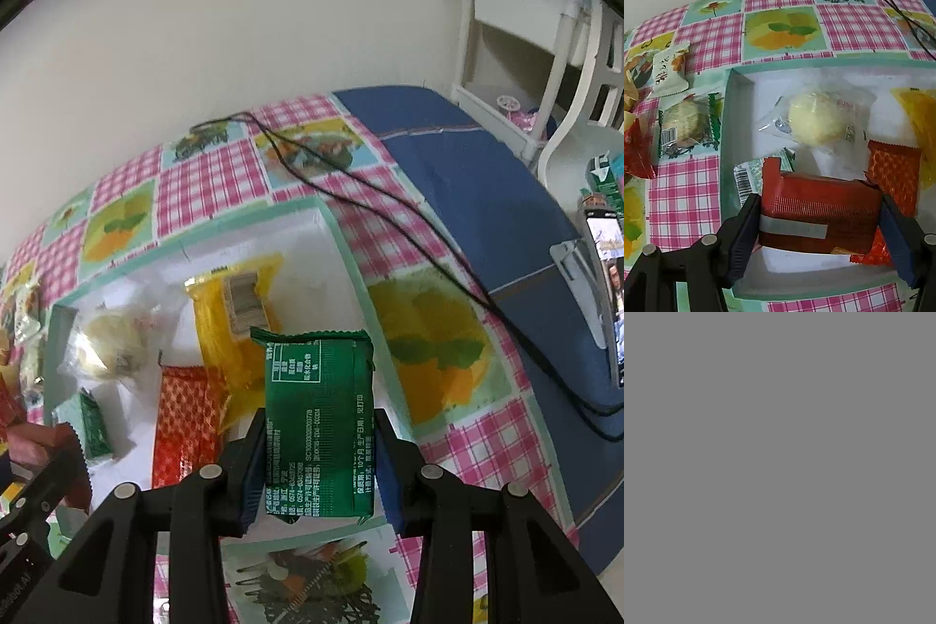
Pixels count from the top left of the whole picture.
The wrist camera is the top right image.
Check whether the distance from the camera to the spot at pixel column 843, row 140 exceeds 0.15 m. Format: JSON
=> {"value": true}
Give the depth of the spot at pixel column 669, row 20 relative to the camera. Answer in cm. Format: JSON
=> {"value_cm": 32.5}
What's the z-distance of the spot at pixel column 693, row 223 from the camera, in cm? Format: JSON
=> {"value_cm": 20.3}
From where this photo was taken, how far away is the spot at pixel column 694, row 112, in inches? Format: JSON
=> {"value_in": 8.8}
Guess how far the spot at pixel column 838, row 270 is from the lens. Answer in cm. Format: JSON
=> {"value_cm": 17.2}
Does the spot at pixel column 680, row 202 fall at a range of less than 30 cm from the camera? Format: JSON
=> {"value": true}
